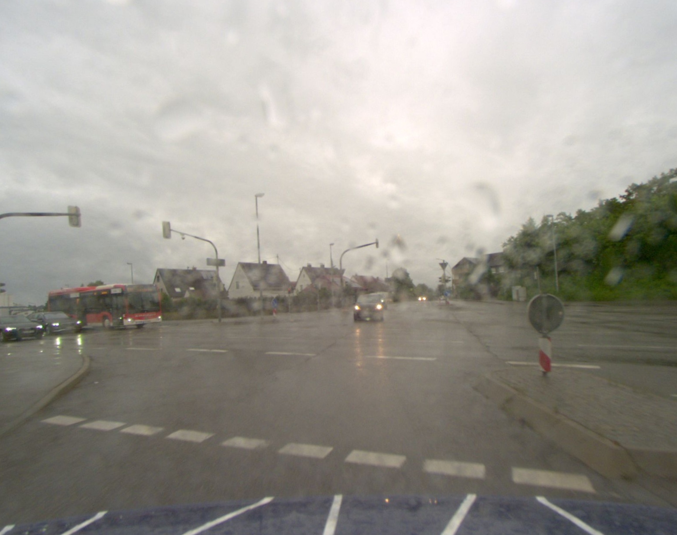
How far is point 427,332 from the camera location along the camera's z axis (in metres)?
15.3

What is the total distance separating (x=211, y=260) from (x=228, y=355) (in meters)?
16.5

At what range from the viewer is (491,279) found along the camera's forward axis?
60.4 meters

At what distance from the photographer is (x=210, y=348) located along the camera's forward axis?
42.7 feet

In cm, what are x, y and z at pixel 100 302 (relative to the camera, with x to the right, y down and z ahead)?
(-1748, 263, 2884)

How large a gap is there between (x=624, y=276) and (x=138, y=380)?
37.1m

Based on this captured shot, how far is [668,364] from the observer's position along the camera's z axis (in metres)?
7.88

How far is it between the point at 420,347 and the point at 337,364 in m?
3.17

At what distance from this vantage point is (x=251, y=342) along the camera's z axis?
45.4ft

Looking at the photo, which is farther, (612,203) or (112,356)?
(612,203)

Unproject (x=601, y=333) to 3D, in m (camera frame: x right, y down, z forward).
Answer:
(8.77, 2.22, 13.00)

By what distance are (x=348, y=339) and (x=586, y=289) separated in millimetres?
29833

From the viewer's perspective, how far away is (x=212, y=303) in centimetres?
4670

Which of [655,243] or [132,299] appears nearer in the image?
[132,299]

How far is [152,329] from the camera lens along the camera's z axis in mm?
24503

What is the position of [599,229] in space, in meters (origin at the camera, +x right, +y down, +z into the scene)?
(24.14, -3.36, 36.79)

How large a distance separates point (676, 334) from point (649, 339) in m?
1.65

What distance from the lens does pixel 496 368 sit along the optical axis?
26.0ft

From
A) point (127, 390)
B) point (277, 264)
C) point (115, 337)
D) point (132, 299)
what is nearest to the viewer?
point (127, 390)

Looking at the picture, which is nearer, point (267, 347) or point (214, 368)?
point (214, 368)

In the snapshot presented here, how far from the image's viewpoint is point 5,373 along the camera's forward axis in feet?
29.2

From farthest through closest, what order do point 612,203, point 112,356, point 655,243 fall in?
1. point 612,203
2. point 655,243
3. point 112,356

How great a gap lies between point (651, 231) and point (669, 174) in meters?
11.5
